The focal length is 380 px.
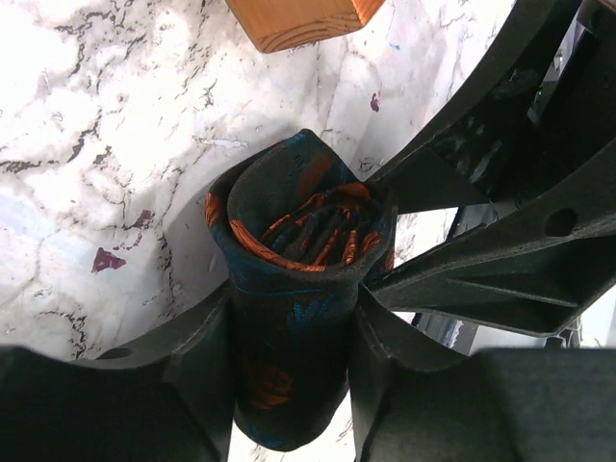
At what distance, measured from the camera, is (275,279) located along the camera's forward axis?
95 mm

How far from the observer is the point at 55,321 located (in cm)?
10.7

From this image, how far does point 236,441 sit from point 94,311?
0.092 meters

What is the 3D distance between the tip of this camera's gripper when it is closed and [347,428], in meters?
0.136

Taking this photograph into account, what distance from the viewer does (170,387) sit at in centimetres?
6.6

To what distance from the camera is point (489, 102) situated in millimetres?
146

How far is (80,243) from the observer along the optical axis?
0.357ft

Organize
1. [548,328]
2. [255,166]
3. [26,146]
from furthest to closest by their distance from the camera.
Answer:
[548,328] > [255,166] > [26,146]

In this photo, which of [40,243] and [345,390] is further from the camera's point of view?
[345,390]

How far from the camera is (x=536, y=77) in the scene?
0.141 m

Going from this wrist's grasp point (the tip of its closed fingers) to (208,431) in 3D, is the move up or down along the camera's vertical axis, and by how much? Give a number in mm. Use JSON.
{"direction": "down", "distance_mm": 28}

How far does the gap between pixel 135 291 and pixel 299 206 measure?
0.209ft

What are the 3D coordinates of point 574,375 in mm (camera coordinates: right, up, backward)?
(22, -12, -32)

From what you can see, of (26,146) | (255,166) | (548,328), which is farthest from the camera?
(548,328)

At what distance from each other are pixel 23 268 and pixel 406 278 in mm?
120

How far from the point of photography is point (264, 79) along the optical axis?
14.7cm

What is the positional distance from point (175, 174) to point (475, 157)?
0.127 m

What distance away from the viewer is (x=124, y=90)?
0.111m

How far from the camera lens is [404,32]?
21.2 cm

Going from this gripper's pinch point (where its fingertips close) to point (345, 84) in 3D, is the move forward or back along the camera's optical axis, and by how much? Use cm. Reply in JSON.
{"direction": "forward", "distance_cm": 3.3}

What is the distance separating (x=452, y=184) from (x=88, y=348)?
16.2 centimetres

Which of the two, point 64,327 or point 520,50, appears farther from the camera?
point 520,50

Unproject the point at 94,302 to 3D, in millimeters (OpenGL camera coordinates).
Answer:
(-66, -20, -114)

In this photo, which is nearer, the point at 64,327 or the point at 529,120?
the point at 64,327

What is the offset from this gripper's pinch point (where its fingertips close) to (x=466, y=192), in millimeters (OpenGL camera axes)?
(83, 40, -36)

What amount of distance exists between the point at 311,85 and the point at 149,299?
0.364 ft

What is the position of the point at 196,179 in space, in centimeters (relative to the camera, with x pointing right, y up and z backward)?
(-4.0, 2.0, -13.3)
